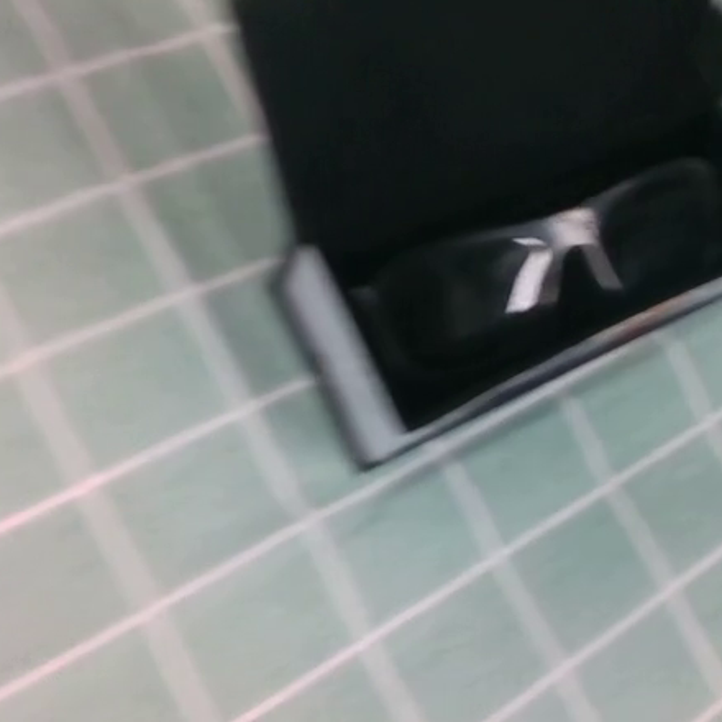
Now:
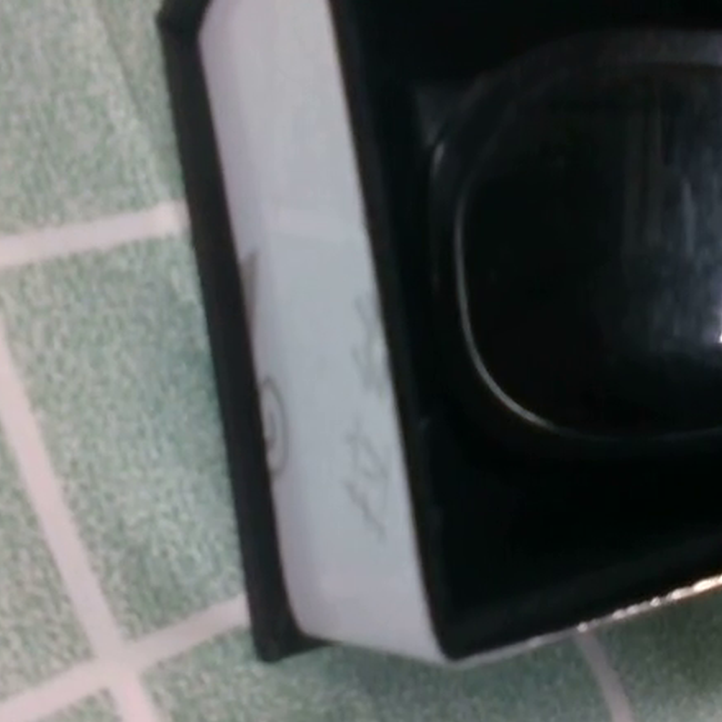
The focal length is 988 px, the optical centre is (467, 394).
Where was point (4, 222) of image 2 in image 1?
[269, 386]
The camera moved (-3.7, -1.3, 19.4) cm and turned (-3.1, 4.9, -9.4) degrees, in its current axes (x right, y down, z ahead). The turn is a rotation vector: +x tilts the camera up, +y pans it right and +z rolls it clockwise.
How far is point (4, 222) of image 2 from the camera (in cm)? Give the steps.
Same point in image 1: (269, 386)
Lens distortion: small
Without the rotation = (269, 386) rotated by (3.1, -4.9, 9.4) degrees = (188, 292)
Disparity in x = 188 - 4 = 184 px
Pixels from centre = 188 - 467 = -279 px
Depth = (focal length * move right - pixels from centre * move ahead) / disparity = (988 * (-3.7) - (-279) * 19.4) / 184 = (-3655.6 - (-5412.6)) / 184 = 1757 / 184 = 9.5 cm
